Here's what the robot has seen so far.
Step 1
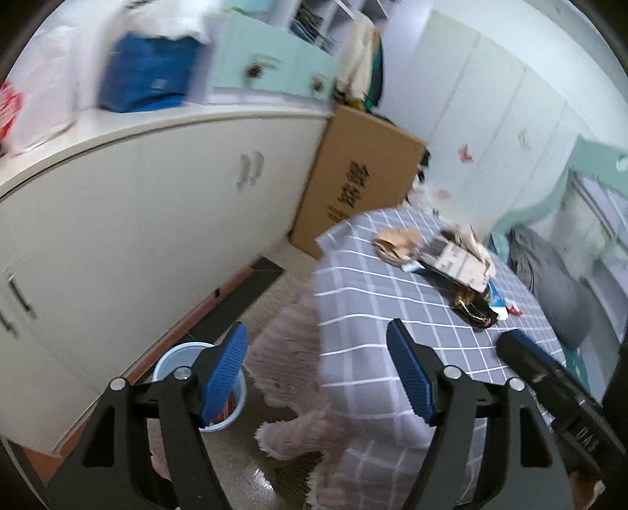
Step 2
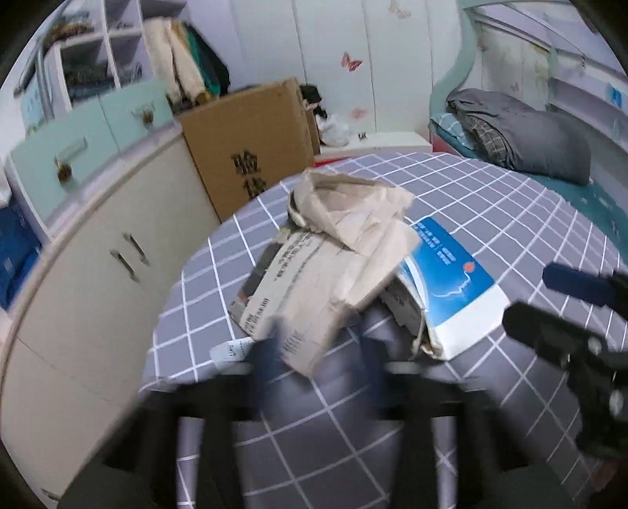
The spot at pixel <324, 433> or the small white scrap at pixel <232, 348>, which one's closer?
the spot at pixel <324, 433>
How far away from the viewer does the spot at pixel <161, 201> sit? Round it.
about 0.68 m
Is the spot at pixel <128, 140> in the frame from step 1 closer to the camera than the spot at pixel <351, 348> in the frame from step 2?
nope
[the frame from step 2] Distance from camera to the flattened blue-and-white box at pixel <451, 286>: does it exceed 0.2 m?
nope
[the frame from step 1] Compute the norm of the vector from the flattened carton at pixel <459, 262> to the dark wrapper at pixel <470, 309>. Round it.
about 0.07 m
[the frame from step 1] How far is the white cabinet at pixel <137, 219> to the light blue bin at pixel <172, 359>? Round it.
about 0.37 m
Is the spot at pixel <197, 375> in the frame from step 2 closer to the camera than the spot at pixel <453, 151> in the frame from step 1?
yep
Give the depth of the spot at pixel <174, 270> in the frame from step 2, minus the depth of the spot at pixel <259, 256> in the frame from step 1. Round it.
-0.49 m
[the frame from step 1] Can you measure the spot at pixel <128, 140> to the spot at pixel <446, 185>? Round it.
about 1.80 m
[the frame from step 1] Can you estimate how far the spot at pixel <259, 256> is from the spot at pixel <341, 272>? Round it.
about 1.00 m
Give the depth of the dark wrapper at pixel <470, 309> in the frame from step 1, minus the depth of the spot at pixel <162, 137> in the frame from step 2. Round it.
-0.45 m
